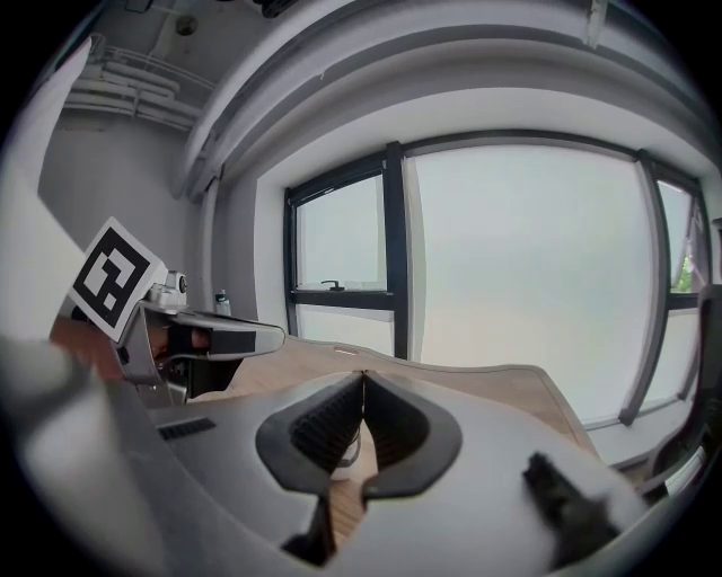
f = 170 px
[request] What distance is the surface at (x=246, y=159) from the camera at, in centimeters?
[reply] That's 105 centimeters.
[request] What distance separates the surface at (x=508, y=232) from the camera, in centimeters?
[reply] I'd estimate 66 centimeters.
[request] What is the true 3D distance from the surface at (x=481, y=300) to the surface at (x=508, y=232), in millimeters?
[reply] Best guess: 364 millimeters.
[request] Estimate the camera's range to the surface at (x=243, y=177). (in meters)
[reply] It's roughly 1.16 meters from the lens.
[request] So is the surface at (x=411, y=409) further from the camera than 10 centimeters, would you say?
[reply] No.
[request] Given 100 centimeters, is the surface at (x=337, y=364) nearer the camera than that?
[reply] Yes.
